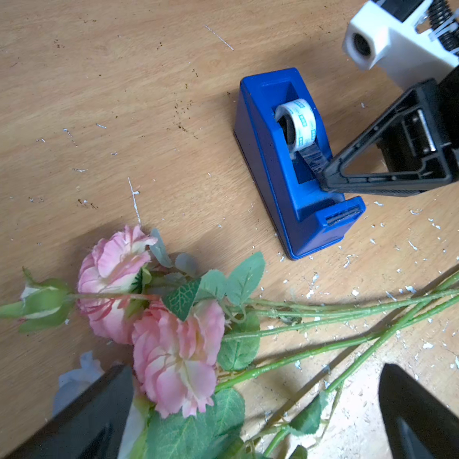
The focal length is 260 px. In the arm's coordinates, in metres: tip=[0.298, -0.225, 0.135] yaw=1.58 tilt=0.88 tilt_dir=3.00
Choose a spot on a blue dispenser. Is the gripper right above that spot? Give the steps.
Blue dispenser: at (268, 179)
Going straight down, the gripper lands at: (223, 361)
Offset right in the image ≈ 0.033 m
Offset up in the image ≈ 0.140 m
Image right, in the arm's axes = (cos(yaw), sin(yaw)) = (cos(1.58), sin(1.58)) = (-0.009, 1.000)
Image up, in the arm's axes = (-sin(yaw), cos(yaw)) = (-1.000, -0.009)
Move = offset right * image right + offset up * image up = 0.033 * (-0.009, 1.000) + 0.140 * (-1.000, -0.009) = (-0.140, 0.032) m
Goal = tip + move = (0.298, -0.225) + (-0.140, 0.032) = (0.158, -0.193) m
Distance to move = sqrt((-0.140)^2 + 0.032^2) = 0.144 m
Lined up (within 0.02 m)? 0.144 >= 0.02, so no
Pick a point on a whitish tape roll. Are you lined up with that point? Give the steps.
Whitish tape roll: at (301, 119)
Going straight down, the gripper lands at: (223, 361)
Offset right in the image ≈ 0.052 m
Offset up in the image ≈ 0.168 m
Image right, in the arm's axes = (cos(yaw), sin(yaw)) = (cos(1.58), sin(1.58)) = (-0.009, 1.000)
Image up, in the arm's axes = (-sin(yaw), cos(yaw)) = (-1.000, -0.009)
Move = offset right * image right + offset up * image up = 0.052 * (-0.009, 1.000) + 0.168 * (-1.000, -0.009) = (-0.168, 0.050) m
Goal = tip + move = (0.298, -0.225) + (-0.168, 0.050) = (0.130, -0.175) m
Distance to move = sqrt((-0.168)^2 + 0.050^2) = 0.175 m
Lined up (within 0.02 m)? 0.175 >= 0.02, so no
